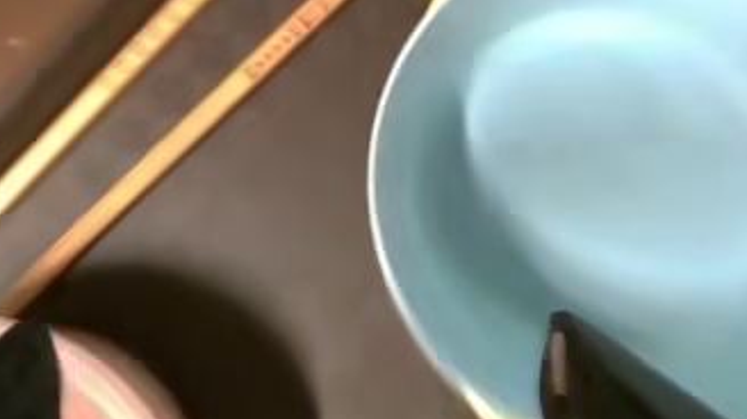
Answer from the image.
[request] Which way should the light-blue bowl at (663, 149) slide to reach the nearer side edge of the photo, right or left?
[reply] right
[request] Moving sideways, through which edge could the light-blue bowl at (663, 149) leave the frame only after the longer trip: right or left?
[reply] left
